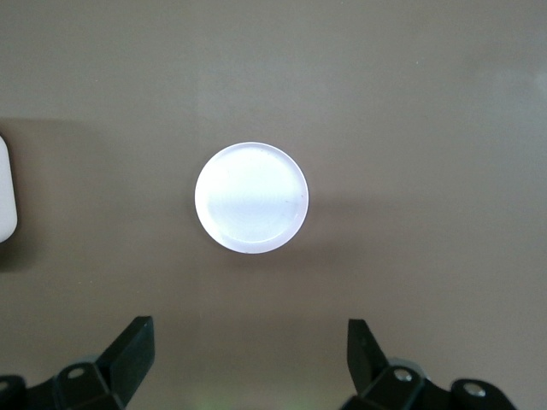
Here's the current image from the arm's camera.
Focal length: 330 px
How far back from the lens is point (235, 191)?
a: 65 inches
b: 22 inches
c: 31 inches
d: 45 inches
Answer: b: 22 inches
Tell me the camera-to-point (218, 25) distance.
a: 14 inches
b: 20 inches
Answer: b: 20 inches
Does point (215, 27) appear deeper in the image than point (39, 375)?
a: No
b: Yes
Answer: a: No
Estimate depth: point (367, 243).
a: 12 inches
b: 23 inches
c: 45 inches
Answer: b: 23 inches
